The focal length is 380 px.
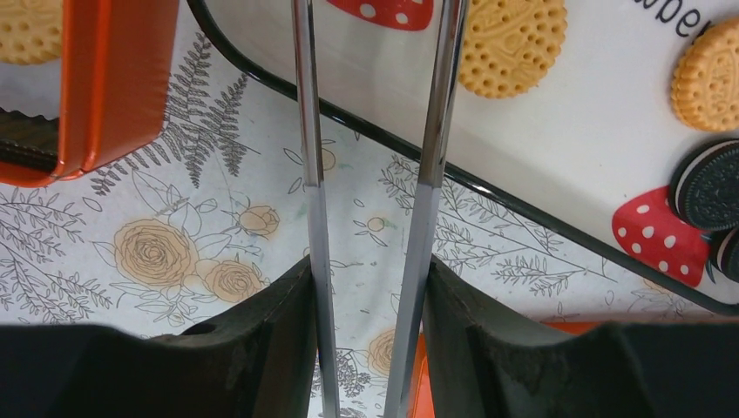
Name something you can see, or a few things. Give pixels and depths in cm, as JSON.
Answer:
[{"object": "tray", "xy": [567, 131], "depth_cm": 17.8}]

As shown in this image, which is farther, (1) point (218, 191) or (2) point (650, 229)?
(2) point (650, 229)

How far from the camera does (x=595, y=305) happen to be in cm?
22.5

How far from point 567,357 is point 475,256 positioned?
0.169 m

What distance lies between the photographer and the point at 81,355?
0.033 m

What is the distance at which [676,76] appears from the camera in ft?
0.545

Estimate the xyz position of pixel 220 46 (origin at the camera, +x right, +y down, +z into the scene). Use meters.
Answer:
(-0.057, -0.063, 0.140)

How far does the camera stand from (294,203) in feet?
0.604

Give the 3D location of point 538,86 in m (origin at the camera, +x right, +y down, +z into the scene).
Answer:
(0.075, -0.057, 0.169)

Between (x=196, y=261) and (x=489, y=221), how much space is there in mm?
153

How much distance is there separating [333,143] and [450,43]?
72mm

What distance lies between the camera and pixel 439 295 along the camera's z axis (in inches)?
3.97

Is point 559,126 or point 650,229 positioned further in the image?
point 650,229

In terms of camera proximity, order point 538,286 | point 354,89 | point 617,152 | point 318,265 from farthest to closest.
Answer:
point 538,286 > point 617,152 > point 354,89 > point 318,265

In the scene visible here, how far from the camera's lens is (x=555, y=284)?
8.53 inches

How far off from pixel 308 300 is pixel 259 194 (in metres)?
0.087

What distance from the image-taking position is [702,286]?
0.211 meters

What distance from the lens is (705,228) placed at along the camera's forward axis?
7.47 inches
